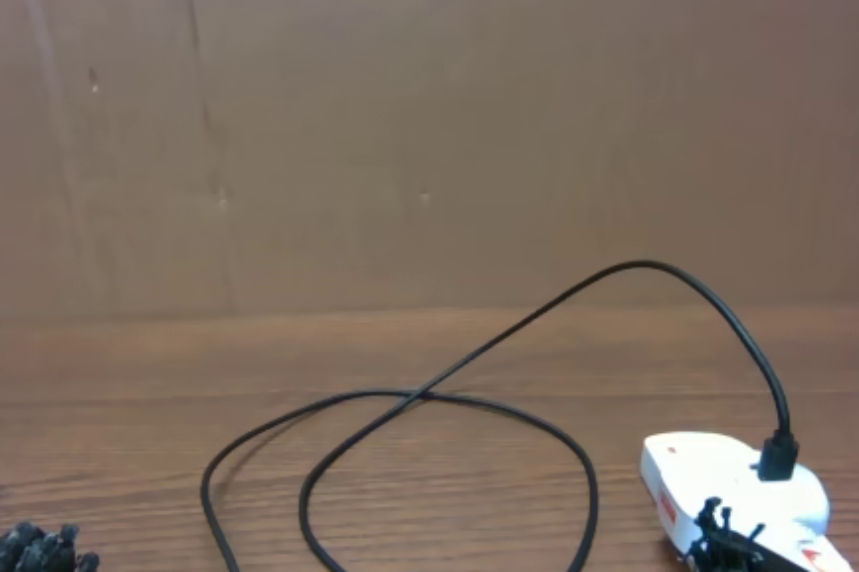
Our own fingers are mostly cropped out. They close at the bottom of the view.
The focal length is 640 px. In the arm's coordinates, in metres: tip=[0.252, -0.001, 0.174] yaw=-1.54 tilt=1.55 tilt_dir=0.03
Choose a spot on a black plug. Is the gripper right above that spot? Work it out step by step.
Black plug: pixel (780, 454)
Spot straight below the gripper: below the image
Offset right in the image: about 0.173 m
Offset up in the image: about 0.169 m
Image right, in the arm's axes = (cos(yaw), sin(yaw)) = (cos(-1.54), sin(-1.54)) = (0.031, -1.000)
Image up, in the arm's axes = (-sin(yaw), cos(yaw)) = (1.000, 0.031)
Move = offset right * image right + offset up * image up = 0.173 * (0.031, -1.000) + 0.169 * (1.000, 0.031) = (0.174, -0.168) m
Target = tip + move = (0.252, -0.001) + (0.174, -0.168) = (0.426, -0.169) m
Distance to move = sqrt(0.174^2 + (-0.168)^2) = 0.242 m
Lined up (within 0.02 m)? 0.242 >= 0.02, so no
